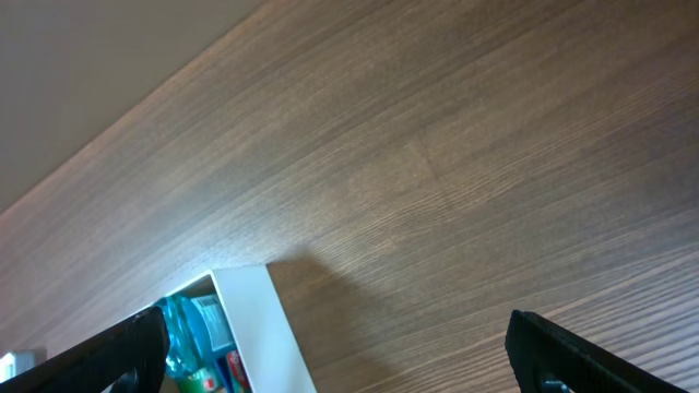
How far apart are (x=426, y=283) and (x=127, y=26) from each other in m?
0.47

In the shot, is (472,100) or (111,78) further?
(111,78)

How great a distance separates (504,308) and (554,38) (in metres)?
0.28

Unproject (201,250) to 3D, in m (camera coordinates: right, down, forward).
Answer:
(-0.195, 0.075, 0.477)

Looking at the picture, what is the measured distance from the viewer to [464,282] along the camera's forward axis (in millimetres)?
363

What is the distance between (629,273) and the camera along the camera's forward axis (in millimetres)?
317

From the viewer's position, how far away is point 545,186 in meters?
0.35

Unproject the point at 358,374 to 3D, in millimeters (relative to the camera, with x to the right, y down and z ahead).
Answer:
(14, 197, 387)

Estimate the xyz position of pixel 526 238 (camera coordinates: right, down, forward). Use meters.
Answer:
(0.179, 0.043, 0.349)

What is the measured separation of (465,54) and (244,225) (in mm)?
337

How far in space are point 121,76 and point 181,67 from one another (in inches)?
3.22

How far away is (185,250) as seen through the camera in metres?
0.49

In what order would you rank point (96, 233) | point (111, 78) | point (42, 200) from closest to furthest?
1. point (111, 78)
2. point (96, 233)
3. point (42, 200)

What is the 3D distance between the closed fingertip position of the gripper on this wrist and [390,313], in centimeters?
30.8

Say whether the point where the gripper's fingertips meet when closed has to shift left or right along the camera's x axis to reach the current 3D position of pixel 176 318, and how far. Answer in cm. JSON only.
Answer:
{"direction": "left", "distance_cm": 16.2}

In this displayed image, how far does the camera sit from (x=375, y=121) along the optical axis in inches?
16.43

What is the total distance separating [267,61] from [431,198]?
0.946 ft

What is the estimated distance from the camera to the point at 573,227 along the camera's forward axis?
13.24 inches

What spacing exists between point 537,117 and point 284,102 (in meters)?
0.30

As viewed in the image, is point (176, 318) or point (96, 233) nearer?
point (176, 318)

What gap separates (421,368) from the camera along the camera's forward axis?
36.6cm

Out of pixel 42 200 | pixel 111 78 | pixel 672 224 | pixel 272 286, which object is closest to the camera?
pixel 672 224

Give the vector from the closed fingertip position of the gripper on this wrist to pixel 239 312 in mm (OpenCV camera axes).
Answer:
(-107, 83, 260)

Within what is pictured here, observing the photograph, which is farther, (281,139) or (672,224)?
(281,139)

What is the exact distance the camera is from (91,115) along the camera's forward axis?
21.08 inches

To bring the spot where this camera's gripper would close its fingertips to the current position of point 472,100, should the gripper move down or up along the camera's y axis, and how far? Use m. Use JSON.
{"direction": "up", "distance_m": 0.137}

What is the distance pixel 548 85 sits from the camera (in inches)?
14.16
